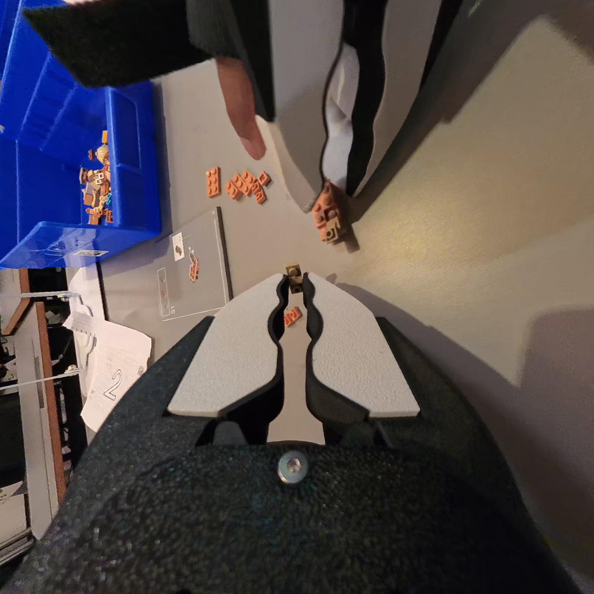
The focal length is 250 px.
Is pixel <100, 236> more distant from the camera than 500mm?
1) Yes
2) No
2)
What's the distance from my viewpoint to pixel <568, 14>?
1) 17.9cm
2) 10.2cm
2)
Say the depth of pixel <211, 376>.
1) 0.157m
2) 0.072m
2)
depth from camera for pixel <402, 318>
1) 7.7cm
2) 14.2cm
2)
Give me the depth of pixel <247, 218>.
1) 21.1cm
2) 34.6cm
1)
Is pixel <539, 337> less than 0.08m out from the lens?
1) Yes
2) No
2)
